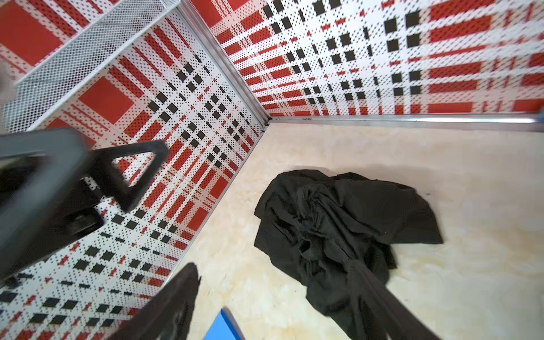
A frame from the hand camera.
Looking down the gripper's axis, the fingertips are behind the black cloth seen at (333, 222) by 14.5 cm.
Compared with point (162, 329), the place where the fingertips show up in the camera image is higher.
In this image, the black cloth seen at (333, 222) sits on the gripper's right.
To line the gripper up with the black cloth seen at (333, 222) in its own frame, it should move 8.4 cm to the right and 10.1 cm down.
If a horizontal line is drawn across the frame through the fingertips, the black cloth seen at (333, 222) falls above it.
